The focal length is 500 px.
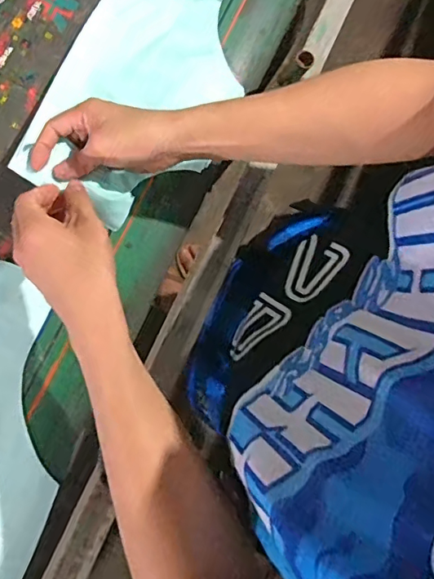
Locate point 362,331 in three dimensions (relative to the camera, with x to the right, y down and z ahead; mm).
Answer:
(94, 22, 373)

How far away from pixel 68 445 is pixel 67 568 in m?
0.12

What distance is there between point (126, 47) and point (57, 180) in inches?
7.73

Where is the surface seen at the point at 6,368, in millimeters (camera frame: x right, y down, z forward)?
(-221, 79, 520)

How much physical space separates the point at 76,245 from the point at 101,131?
105 mm

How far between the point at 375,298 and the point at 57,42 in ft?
1.41

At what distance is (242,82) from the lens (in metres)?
0.56

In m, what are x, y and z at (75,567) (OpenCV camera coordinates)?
(-0.148, 0.266, 0.556)

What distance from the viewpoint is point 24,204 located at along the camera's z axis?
389mm

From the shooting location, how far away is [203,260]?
561mm

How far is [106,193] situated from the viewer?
1.468 ft

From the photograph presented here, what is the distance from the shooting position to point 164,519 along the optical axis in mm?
368

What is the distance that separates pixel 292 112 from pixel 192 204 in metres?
0.18

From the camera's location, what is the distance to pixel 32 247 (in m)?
0.37

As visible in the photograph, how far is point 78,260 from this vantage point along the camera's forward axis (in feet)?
1.21

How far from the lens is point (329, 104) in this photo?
40.5 centimetres

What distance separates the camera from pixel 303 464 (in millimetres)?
313

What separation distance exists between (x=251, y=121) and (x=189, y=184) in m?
0.15
